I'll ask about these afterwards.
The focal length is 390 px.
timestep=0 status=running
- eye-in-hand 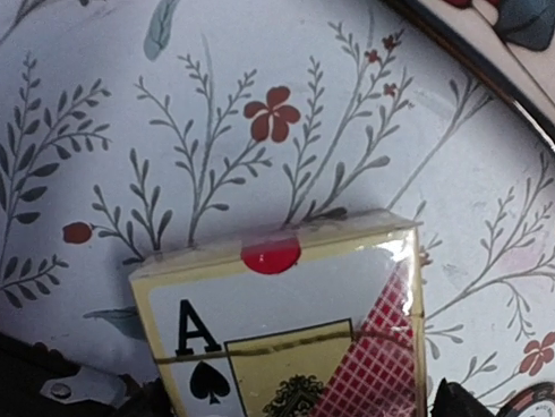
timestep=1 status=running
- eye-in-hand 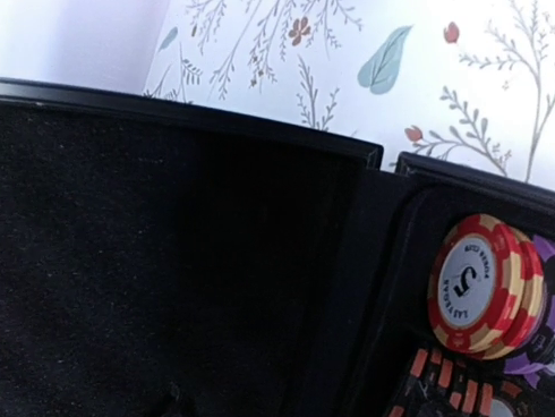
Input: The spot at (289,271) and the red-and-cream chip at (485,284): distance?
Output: ~0.058 meters
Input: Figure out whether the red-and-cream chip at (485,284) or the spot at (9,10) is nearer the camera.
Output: the red-and-cream chip at (485,284)
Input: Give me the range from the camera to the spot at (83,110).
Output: ~0.080 meters
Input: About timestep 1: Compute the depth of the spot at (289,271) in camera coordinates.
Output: ~0.118 meters
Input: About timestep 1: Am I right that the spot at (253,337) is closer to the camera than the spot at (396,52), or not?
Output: yes
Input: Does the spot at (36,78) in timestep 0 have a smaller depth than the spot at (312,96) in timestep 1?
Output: yes
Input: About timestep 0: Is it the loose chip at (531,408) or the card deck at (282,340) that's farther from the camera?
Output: the loose chip
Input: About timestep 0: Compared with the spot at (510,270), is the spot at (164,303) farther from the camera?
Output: no
